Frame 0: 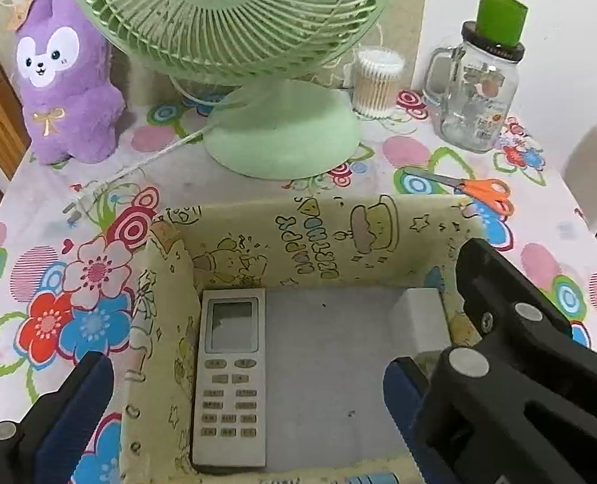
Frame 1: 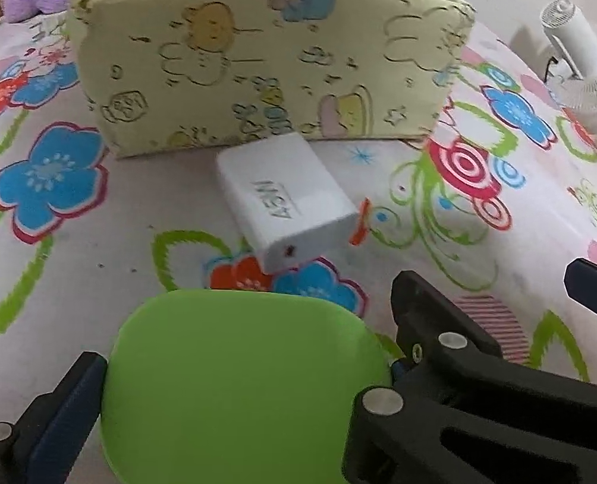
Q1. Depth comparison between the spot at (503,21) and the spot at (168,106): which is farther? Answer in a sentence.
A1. That would be the spot at (503,21).

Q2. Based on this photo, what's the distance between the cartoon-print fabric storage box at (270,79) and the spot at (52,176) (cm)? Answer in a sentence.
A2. It comes to 13.7 centimetres.

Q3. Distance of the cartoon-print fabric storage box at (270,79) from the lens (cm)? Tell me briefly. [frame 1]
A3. Approximately 16.2 centimetres.

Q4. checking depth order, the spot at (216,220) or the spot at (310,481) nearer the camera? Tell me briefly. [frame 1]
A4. the spot at (310,481)

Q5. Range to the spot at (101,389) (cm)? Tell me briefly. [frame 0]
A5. 9.3 centimetres, roughly.

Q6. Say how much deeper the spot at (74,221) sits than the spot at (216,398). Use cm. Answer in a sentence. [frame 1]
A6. It's 6.6 centimetres farther away.

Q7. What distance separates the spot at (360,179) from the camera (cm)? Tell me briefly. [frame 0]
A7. Around 35.7 centimetres.

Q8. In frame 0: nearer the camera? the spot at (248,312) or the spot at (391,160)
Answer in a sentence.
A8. The spot at (248,312) sits closer.

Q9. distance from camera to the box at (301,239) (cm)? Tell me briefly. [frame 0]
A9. Approximately 22.4 centimetres.

